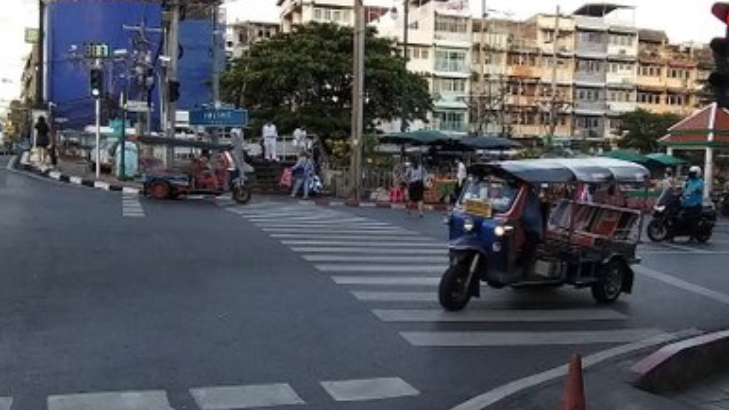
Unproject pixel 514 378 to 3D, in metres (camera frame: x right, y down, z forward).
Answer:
(1.25, 1.44, 7.14)

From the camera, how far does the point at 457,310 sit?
9905 mm

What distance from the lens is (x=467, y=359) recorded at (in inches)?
305

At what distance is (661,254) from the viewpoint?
55.5ft

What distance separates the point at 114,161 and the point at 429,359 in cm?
2749

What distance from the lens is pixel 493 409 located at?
6.16 metres

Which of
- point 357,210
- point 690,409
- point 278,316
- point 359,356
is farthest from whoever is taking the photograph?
point 357,210

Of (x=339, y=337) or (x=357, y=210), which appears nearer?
(x=339, y=337)

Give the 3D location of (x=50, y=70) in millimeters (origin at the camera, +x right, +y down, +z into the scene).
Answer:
(-22681, -9663, 63124)

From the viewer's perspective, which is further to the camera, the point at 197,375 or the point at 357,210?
the point at 357,210

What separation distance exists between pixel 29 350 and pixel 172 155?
1821cm

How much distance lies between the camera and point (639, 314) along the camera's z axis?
10.4 m

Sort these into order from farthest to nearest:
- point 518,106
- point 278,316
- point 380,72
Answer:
1. point 518,106
2. point 380,72
3. point 278,316

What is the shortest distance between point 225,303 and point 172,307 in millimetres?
623

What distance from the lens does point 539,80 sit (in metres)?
73.9

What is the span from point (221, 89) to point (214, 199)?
2196 centimetres

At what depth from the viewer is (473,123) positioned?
6966 cm

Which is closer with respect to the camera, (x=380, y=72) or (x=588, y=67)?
(x=380, y=72)

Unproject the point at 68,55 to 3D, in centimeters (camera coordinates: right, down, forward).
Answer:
(-2002, -1010, 5927)

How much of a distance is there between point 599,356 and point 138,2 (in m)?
59.3

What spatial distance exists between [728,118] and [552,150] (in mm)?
31438

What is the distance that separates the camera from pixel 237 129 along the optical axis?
3148cm

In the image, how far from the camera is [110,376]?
6.57 meters
